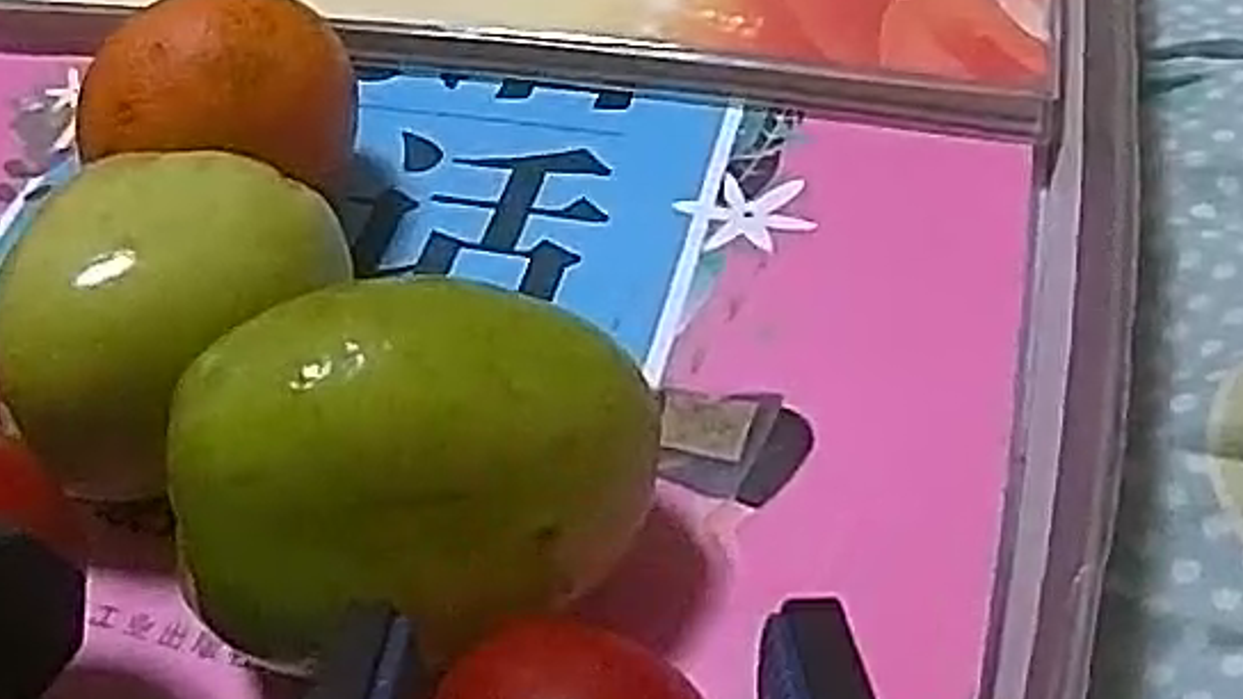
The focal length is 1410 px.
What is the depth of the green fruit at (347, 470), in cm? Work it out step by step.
Actual size ≈ 5.0 cm
Opposite edges: (167, 470), (654, 470)
Size in pixels = 654 - 167 = 487 px
Distance from the camera = focal length * actual size / size in pixels = 1410 * 5.0 / 487 = 14.5 cm
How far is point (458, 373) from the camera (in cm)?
13.7
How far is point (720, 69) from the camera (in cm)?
22.1
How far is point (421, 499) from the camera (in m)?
0.134
